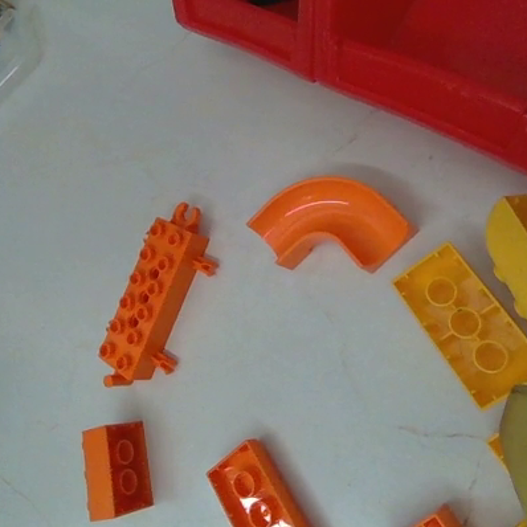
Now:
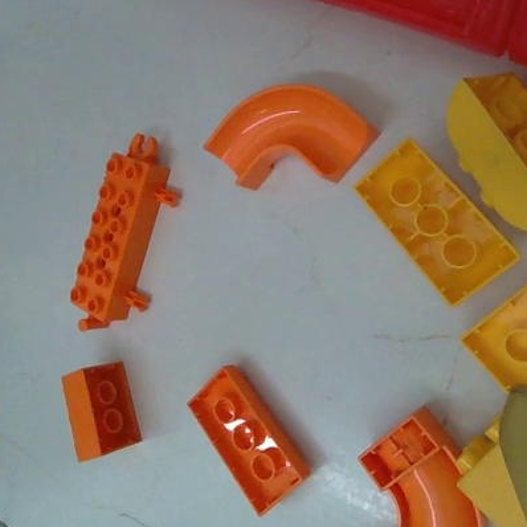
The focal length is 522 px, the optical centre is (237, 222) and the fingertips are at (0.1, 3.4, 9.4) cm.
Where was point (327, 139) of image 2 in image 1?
[368, 232]
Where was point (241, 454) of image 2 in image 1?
out of view
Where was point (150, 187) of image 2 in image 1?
[189, 254]
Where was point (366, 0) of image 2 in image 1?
[416, 112]
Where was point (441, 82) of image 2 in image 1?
[480, 192]
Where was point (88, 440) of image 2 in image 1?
[102, 499]
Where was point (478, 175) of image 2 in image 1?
[512, 286]
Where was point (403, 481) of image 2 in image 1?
out of view
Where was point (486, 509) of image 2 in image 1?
out of view
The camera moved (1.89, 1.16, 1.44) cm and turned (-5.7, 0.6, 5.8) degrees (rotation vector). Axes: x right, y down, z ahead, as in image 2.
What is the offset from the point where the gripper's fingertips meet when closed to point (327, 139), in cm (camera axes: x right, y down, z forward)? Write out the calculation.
Match in image 1: (368, 232)
Lens distortion: small
Corrected for the turn = (368, 232) rotated by (5.7, -0.6, -5.8) degrees = (360, 167)
Disparity in x = 360 - 327 = 33 px
Pixels from centre = 360 - 237 = 123 px
Depth = (focal length * move right - pixels from centre * move ahead) / disparity = (522 * 1.89 - 123 * 1.44) / 33 = (986.58 - 177.12) / 33 = 809.46 / 33 = 24.5 cm
Right of the camera = (x - centre x) * depth / focal length = (327 - 237) * 24.5 / 522 = 4.2 cm
Down from the camera = (y - centre y) * depth / focal length = (139 - 222) * 24.5 / 522 = -3.9 cm
From the fingertips = (right, down, depth) - fingertips = (4.2, -3.9, 24.5) - (0.1, 3.4, 9.4) = (4.1, -7.3, 15.1) cm
Is that point where the fingertips would close? no
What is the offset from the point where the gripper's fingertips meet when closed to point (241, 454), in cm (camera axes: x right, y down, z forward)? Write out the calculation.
Match in image 1: out of view, so can't triangulate
Depth by eye ≈ 25.4 cm
Right of the camera = (x - centre x) * depth / focal length = (241 - 237) * 25.4 / 522 = 0.2 cm
Down from the camera = (y - centre y) * depth / focal length = (454 - 222) * 25.4 / 522 = 11.3 cm
From the fingertips = (right, down, depth) - fingertips = (0.2, 11.3, 25.4) - (0.1, 3.4, 9.4) = (0.1, 7.9, 16.0) cm
Is that point where the fingertips would close? no
